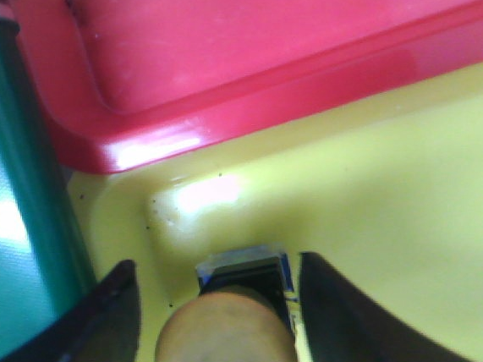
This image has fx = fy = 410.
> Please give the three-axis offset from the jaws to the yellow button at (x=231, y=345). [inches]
0.1 in right, then 0.3 in down, then 0.5 in back.
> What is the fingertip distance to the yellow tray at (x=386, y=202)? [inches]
Roughly 3.8 in.
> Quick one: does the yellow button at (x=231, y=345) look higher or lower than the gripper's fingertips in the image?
Lower.
